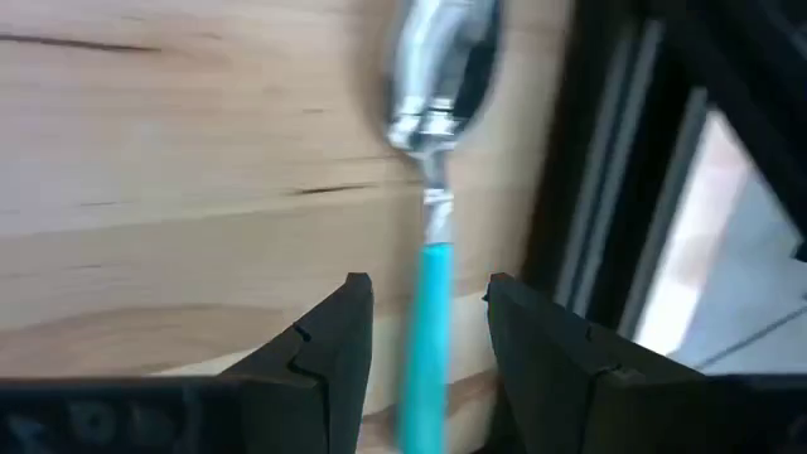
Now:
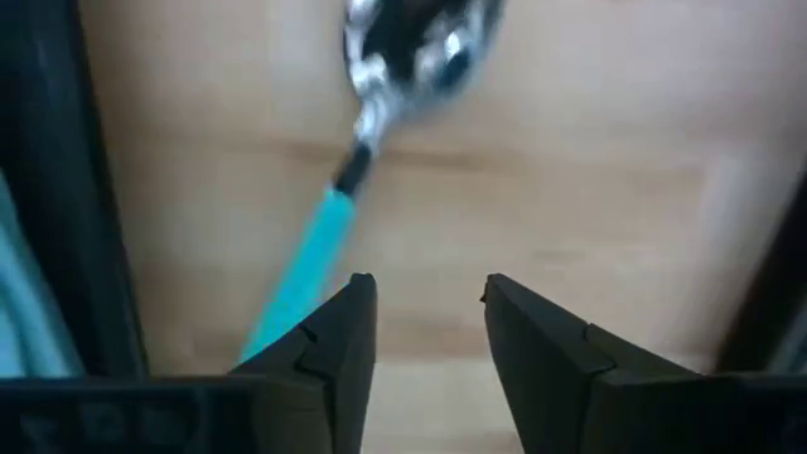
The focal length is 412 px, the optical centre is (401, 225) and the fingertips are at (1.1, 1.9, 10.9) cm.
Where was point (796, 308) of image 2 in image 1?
[571, 215]
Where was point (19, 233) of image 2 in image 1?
out of view
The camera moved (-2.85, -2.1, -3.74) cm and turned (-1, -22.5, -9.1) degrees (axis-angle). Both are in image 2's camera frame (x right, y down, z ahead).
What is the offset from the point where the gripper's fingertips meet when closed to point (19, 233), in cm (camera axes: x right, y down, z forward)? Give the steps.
In image 1: out of view, so can't triangulate
Depth by eye ≈ 11.1 cm
Right of the camera = (x - centre x) · depth / focal length = (19 - 401) · 11.1 / 412 = -10.3 cm
Down from the camera = (y - centre y) · depth / focal length = (233 - 225) · 11.1 / 412 = 0.2 cm
From the fingertips = (right, down, depth) - fingertips = (-10.3, 0.2, 11.1) - (1.1, 1.9, 10.9) = (-11.4, -1.7, 0.2) cm
Would the fingertips close on that exact spot? no
